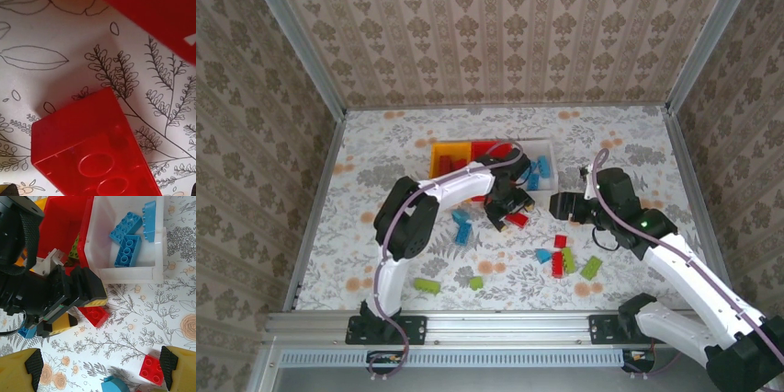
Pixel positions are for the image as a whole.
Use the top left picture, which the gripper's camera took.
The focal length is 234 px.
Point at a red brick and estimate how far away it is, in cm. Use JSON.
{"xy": [97, 174], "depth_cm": 8.2}
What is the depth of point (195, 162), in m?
0.131
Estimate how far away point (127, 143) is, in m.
0.077
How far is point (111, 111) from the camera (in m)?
0.075
